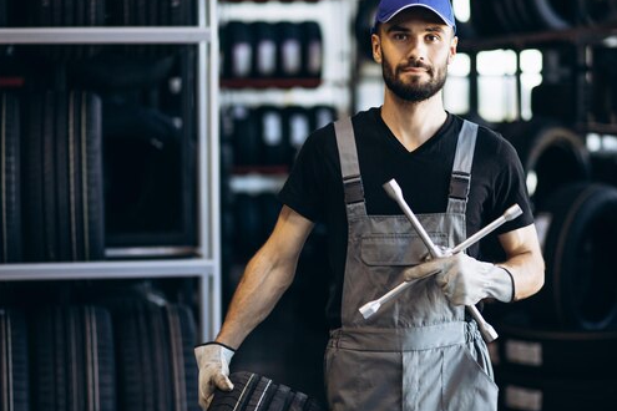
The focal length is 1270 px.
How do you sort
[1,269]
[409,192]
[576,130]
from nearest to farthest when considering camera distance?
[409,192] → [1,269] → [576,130]

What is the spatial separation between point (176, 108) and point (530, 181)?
2130mm

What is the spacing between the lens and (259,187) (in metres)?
12.4

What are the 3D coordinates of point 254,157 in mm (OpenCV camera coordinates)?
(-414, -371, 9853)

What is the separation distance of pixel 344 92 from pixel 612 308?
235 inches

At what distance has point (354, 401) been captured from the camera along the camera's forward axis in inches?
111

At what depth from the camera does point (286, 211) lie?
2.95m

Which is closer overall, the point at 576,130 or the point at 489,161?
the point at 489,161

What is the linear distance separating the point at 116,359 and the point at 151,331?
0.46 feet

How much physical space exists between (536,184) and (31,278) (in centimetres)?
358

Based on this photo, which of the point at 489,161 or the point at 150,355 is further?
the point at 150,355

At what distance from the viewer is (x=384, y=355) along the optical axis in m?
2.81

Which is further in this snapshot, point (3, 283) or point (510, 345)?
point (510, 345)

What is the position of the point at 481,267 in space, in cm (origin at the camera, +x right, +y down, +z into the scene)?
(38, 13, 274)

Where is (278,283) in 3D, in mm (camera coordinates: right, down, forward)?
(-70, 183, 2990)

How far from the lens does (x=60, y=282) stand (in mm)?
4426

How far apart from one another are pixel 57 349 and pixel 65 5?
1071 millimetres

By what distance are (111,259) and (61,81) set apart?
0.89 meters

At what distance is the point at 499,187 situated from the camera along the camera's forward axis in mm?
2895

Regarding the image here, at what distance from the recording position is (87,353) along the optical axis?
394 cm

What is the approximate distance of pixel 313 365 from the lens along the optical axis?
6970 mm

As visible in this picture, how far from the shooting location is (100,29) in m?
3.89

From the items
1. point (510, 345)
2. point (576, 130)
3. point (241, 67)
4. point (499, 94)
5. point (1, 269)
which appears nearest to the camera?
point (1, 269)
